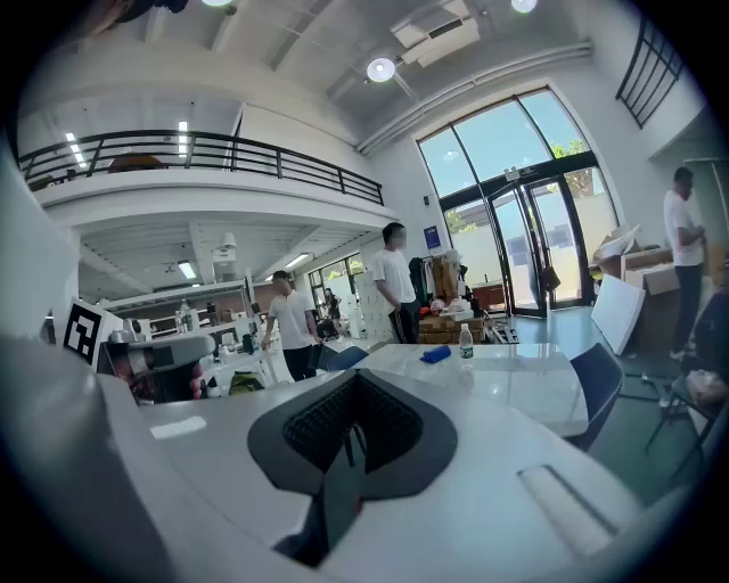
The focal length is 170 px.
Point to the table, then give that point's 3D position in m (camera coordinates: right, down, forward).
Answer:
(513, 382), at (0.592, 0.378, 0.499)

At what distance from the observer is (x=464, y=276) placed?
282.6cm

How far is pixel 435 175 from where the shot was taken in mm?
3226

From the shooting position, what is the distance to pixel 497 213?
103.42 inches

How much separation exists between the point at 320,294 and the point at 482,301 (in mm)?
4939

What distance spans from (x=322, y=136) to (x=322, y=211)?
2148 mm

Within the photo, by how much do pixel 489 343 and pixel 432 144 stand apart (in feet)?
13.617

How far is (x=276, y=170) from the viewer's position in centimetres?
208.1

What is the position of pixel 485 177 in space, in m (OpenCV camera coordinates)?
(2.364, -2.106, 2.573)

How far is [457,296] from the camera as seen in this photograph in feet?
9.334

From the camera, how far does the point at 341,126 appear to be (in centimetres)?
301.1

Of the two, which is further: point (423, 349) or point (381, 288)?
point (381, 288)

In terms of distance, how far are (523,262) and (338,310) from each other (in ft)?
14.860

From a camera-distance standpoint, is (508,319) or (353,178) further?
(353,178)

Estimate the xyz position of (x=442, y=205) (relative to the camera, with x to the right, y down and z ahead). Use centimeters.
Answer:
(167.6, -170.5, 325.5)

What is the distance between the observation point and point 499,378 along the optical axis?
0.556 meters

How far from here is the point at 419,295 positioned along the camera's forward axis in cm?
320.4
